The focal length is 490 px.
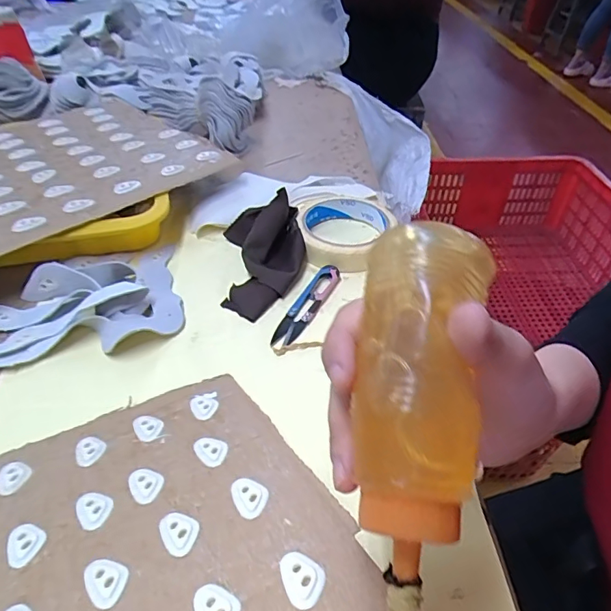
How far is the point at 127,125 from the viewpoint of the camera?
1.860ft

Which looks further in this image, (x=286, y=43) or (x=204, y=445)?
(x=286, y=43)

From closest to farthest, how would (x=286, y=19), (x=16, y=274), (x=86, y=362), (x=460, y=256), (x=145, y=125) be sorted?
(x=460, y=256) → (x=86, y=362) → (x=16, y=274) → (x=145, y=125) → (x=286, y=19)

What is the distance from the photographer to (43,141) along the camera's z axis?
1.721ft

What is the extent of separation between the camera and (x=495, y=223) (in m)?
1.144

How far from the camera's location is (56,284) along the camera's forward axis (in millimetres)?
401

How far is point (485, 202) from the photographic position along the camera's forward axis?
110.5 centimetres

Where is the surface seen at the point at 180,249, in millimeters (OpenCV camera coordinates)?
(-117, -52, 457)

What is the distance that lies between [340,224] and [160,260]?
0.598ft

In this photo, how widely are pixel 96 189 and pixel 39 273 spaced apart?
100mm

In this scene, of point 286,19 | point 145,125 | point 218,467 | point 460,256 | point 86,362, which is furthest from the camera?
point 286,19

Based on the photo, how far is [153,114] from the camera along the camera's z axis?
60.9cm

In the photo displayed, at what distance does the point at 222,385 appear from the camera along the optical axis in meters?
0.339

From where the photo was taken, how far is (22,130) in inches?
21.91

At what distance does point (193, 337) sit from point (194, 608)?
0.211m

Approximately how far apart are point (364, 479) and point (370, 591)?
61 mm

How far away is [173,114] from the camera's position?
61.0 centimetres

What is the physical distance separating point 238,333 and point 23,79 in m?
0.485

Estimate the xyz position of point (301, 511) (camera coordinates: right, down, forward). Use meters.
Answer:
(-0.002, 0.099, 0.235)

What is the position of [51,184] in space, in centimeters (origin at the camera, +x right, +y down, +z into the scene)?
(-23.6, -11.2, 45.4)

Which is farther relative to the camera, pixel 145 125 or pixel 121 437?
pixel 145 125

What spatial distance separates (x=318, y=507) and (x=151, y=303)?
22.7cm

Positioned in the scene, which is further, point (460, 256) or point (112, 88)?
point (112, 88)
